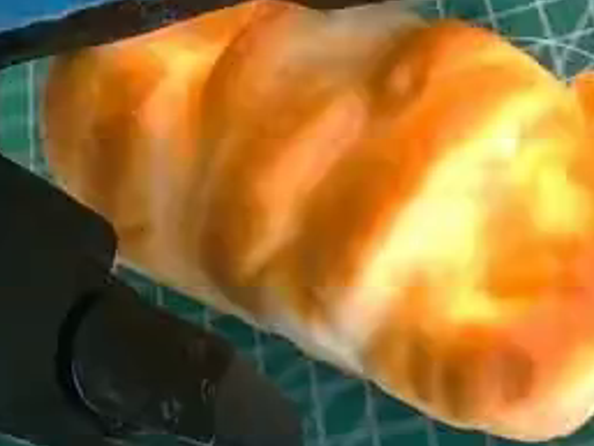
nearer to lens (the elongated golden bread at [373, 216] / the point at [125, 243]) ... elongated golden bread at [373, 216]
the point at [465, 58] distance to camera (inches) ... 5
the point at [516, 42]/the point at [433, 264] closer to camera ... point at [433, 264]
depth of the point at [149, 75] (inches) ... 5
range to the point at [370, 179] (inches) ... 5
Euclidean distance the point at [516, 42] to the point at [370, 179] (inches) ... 3
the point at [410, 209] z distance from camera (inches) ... 5
